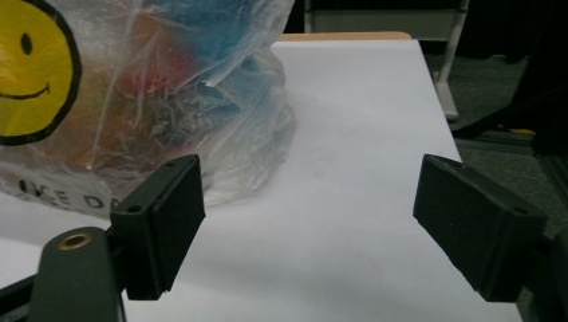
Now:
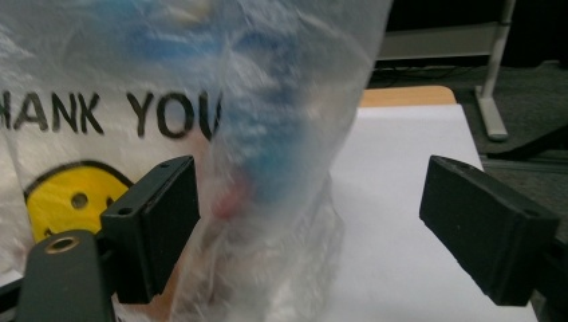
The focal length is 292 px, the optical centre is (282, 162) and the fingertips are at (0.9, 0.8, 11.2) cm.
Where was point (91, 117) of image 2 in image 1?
out of view
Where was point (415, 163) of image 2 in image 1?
[375, 84]
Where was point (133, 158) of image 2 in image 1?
out of view
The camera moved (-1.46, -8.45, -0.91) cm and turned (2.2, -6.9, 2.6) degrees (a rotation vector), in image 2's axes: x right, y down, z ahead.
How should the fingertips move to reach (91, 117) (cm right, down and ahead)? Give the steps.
Match in image 1: out of view, so can't triangulate
Depth by eye ≈ 14.6 cm
Right of the camera ≈ -9.7 cm
Down from the camera ≈ -2.3 cm
Offset = (right, down, depth) - fingertips = (-9.7, -2.3, 14.6) - (0.9, 0.8, 11.2) = (-10.6, -3.1, 3.4) cm
If I closed now, would that point be between the fingertips? no
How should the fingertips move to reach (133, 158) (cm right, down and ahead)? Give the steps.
Match in image 1: out of view, so can't triangulate
Depth by eye ≈ 14.7 cm
Right of the camera = (x - centre x) × depth / focal length = (133 - 282) × 14.7 / 292 = -7.5 cm
Down from the camera = (y - centre y) × depth / focal length = (158 - 162) × 14.7 / 292 = -0.2 cm
Offset = (right, down, depth) - fingertips = (-7.5, -0.2, 14.7) - (0.9, 0.8, 11.2) = (-8.4, -1.0, 3.5) cm
If I closed now, would that point be between the fingertips? no
